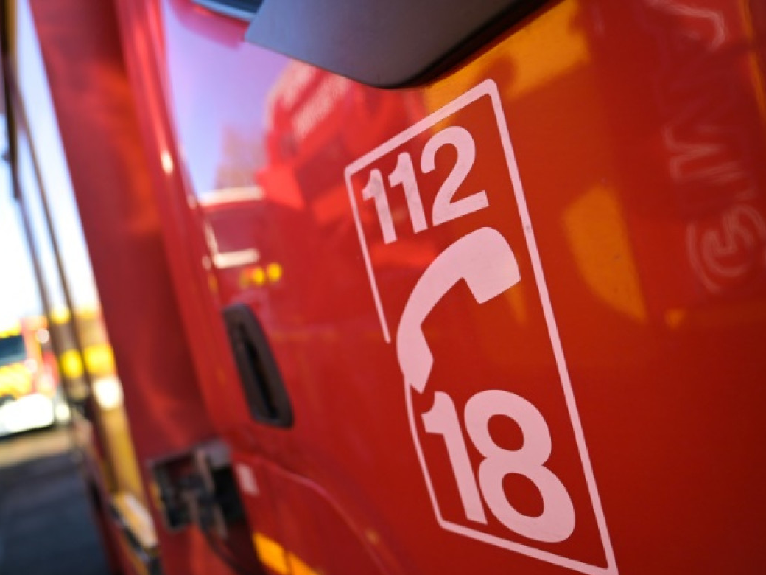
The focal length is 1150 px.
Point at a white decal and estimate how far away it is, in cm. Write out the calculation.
Pixel: (474, 371)
Edge pixels: (422, 121), (539, 557)
Size in the image = √((539 − 422)² + (557 − 121)²) = 451 px
True size ≈ 38.0 cm
Depth = focal length × true size ÷ size in the image = 1150 × 38.0 ÷ 451 = 96.9 cm
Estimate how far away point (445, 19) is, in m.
0.893
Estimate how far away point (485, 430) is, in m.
0.988
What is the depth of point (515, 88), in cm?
89.3
